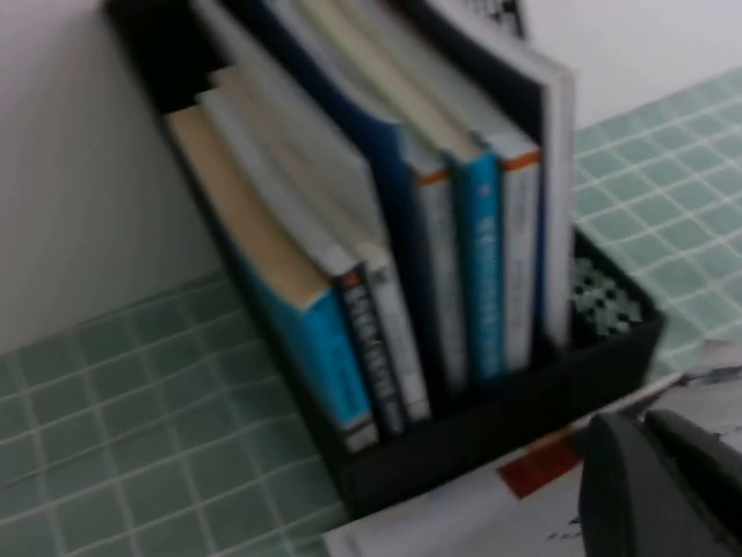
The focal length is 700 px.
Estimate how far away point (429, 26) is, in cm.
42.1
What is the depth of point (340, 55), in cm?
39.6
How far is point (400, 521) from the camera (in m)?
0.498
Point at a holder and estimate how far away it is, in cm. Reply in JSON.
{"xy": [617, 322], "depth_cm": 56.3}
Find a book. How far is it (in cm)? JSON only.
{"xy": [297, 296], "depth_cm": 33.5}
